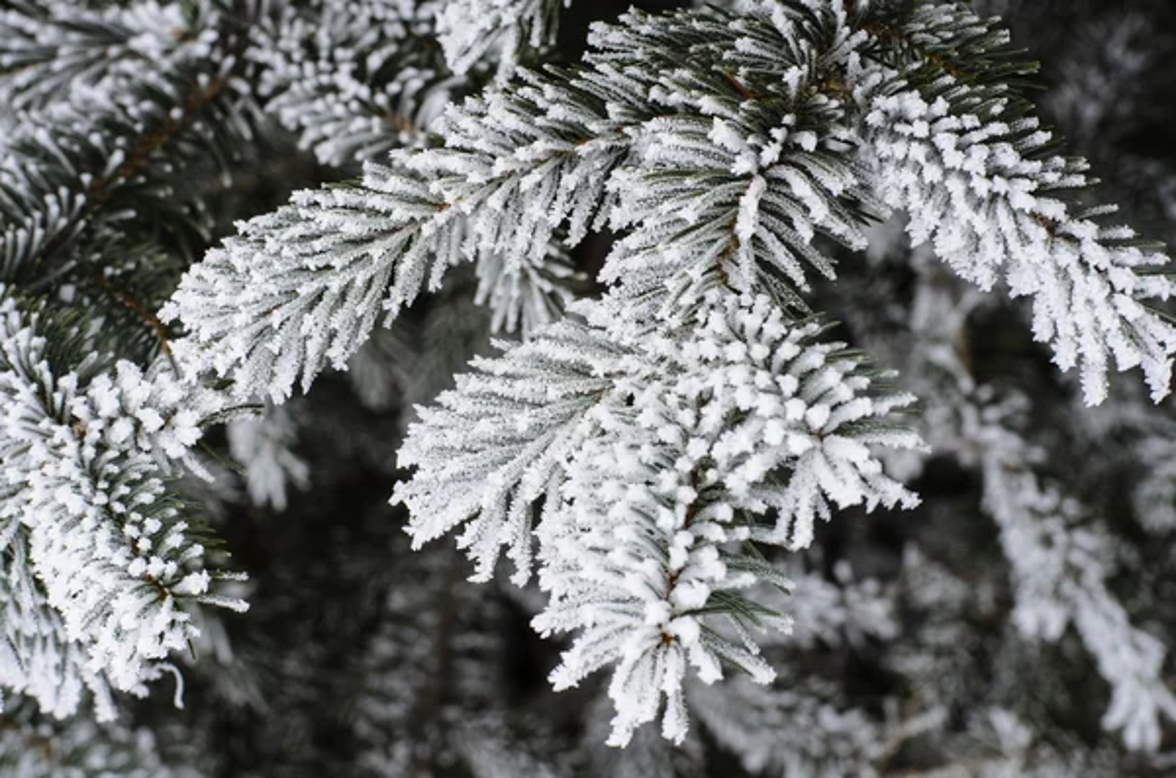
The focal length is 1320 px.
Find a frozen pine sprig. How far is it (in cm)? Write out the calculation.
Position in the image: (653, 479)
Edge pixels: (418, 541), (908, 404)
Size in the image = √((908 − 418)² + (541 − 404)²) = 509 px
Actual size ≈ 15.0 cm
Distance from the camera = focal length × actual size ÷ size in the image = 1320 × 15.0 ÷ 509 = 38.9 cm
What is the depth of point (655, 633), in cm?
36.8
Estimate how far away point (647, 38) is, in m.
0.446
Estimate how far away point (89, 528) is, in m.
0.402
